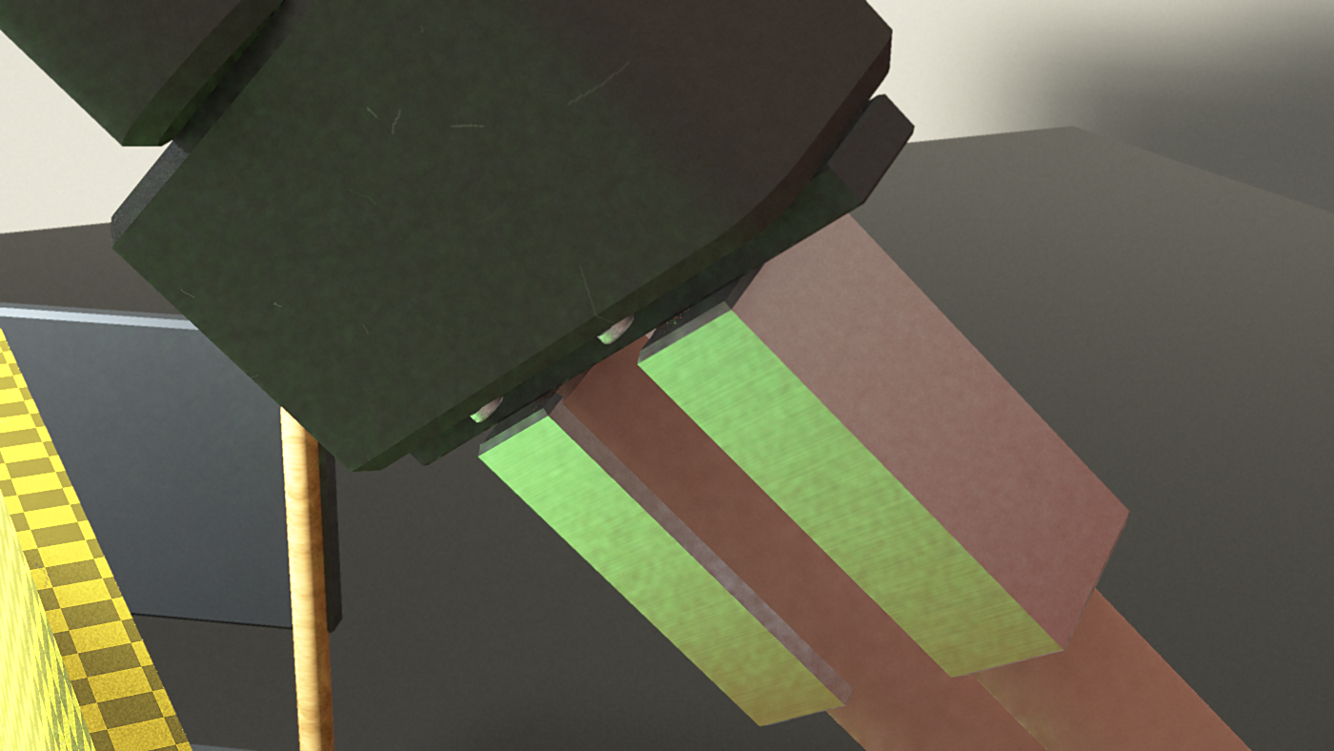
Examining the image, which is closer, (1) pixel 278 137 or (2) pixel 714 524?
(1) pixel 278 137

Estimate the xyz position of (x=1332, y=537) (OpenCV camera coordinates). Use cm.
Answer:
(112.5, 27.3, 308.5)

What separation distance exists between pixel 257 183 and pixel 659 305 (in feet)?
0.173

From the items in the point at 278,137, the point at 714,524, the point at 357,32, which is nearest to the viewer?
the point at 357,32

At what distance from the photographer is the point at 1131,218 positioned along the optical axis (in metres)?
4.950

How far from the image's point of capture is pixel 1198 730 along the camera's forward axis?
0.810 ft

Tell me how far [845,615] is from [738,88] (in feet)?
0.321

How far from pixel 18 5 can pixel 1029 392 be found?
358.2 centimetres

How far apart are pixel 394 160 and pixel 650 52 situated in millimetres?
40

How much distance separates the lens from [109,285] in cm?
421.6

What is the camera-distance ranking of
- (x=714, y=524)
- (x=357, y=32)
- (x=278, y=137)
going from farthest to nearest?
(x=714, y=524)
(x=278, y=137)
(x=357, y=32)

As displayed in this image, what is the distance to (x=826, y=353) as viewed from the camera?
8.51 inches

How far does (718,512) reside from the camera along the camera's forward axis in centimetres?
25.4

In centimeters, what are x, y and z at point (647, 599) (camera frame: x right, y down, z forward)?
(-0.3, 3.3, 26.4)

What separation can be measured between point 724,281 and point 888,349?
0.023 meters

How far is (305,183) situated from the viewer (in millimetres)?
223

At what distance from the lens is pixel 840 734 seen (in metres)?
2.467

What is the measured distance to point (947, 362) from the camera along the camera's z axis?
0.227 m

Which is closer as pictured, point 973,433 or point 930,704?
point 973,433

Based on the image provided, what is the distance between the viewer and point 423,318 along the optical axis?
9.08 inches

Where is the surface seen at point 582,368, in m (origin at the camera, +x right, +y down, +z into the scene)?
(-0.011, -0.001, 0.242)

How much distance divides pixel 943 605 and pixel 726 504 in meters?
0.039

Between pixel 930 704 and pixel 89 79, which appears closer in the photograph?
pixel 89 79
